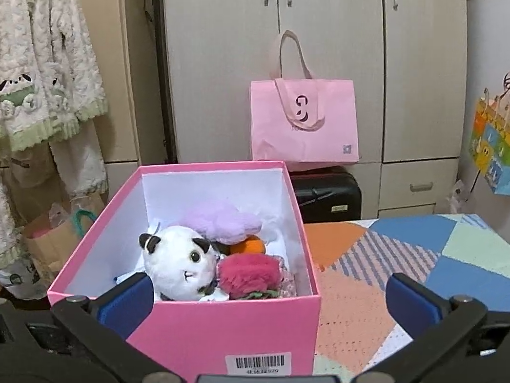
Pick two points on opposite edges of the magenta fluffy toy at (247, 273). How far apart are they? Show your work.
True size ≈ 6.1 cm
Edge pixels: (218, 280), (280, 267)
Size in pixels = sqrt((280 - 218)^2 + (280 - 267)^2) = 63 px
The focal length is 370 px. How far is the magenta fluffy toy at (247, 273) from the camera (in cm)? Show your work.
Depth = focal length * true size / size in pixels = 370 * 6.1 / 63 = 35.8 cm
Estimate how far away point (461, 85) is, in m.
1.17
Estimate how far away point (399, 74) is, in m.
1.14
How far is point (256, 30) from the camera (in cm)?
105.1
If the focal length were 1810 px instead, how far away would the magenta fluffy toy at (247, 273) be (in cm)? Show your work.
Depth = focal length * true size / size in pixels = 1810 * 6.1 / 63 = 175.3 cm
